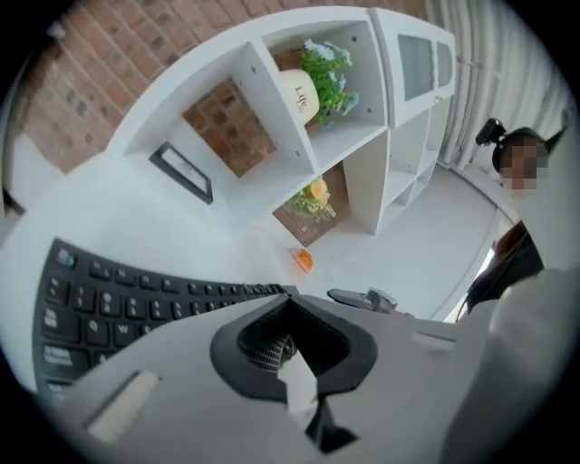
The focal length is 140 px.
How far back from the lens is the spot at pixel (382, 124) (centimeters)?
about 26.3 centimeters
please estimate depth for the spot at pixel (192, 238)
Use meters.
about 0.176 meters
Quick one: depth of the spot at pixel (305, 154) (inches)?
about 10.1 inches
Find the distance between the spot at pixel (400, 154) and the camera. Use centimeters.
about 58.0 centimeters
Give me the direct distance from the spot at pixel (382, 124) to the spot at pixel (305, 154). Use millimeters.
about 242 millimeters
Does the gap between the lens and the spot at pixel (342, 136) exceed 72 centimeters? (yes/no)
no
